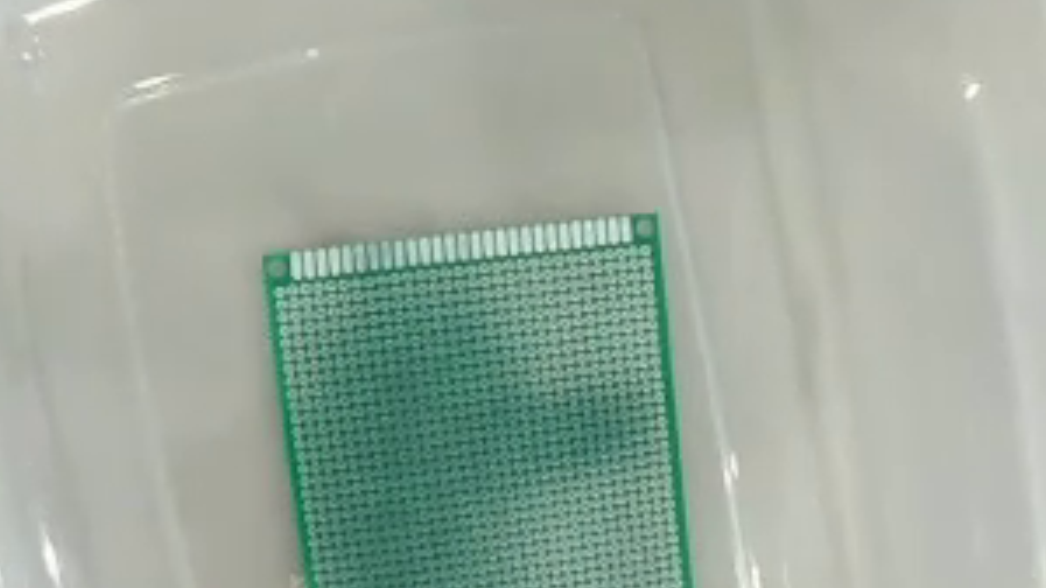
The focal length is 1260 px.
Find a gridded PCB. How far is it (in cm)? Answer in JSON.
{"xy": [481, 400], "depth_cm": 25.0}
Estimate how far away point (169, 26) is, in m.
0.231
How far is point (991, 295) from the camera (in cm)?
21.7
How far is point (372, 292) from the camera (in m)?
0.244
